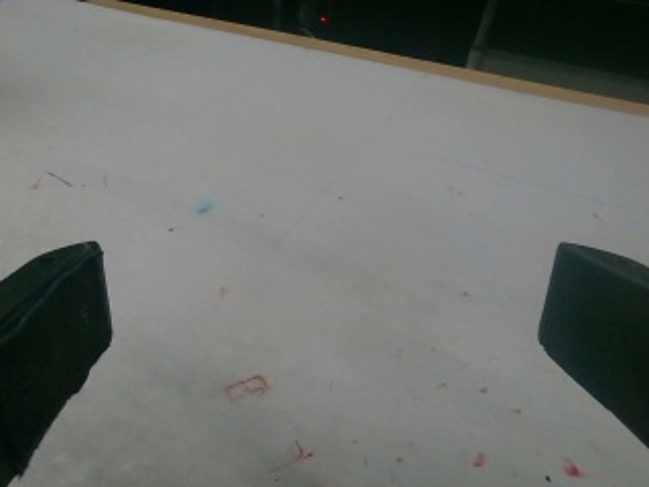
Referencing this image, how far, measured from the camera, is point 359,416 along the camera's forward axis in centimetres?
14.6

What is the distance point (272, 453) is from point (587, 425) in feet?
0.344

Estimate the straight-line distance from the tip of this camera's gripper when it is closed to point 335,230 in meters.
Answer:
0.108

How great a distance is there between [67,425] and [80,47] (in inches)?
15.13

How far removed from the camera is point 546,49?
1446 mm

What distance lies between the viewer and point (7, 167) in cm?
23.2

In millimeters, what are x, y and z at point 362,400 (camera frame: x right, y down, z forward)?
(12, 53, 150)

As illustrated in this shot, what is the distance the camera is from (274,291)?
184 millimetres

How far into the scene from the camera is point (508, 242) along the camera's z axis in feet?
0.747

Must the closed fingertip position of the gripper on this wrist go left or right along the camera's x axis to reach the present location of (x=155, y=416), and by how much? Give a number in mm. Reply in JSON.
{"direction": "left", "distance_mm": 53}

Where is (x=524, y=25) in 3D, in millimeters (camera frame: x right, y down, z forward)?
(632, -695, 1451)

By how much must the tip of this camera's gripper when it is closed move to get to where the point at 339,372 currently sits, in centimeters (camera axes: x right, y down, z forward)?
(0.6, 3.9, 4.5)

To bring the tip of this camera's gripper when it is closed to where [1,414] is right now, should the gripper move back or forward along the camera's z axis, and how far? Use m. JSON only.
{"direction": "back", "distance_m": 0.061}

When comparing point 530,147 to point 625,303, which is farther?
point 530,147

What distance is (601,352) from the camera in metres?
0.082

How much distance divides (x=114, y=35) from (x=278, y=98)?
22.2cm

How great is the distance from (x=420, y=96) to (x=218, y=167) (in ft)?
0.650

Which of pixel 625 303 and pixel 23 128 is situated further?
pixel 23 128

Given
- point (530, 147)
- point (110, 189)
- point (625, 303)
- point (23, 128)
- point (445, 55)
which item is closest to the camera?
point (625, 303)

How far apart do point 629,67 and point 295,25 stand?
1.167 m

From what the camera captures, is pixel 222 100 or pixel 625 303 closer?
pixel 625 303

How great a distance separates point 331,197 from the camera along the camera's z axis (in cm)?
24.1

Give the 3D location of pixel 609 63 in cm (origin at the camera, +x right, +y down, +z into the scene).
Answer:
(83.6, -53.0, 136.7)

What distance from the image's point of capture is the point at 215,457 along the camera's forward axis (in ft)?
0.423

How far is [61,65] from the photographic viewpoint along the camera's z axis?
0.353m

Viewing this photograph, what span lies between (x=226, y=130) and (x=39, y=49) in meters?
0.237

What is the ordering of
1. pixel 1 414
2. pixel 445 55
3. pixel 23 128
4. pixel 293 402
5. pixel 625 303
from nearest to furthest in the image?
pixel 1 414, pixel 625 303, pixel 293 402, pixel 23 128, pixel 445 55
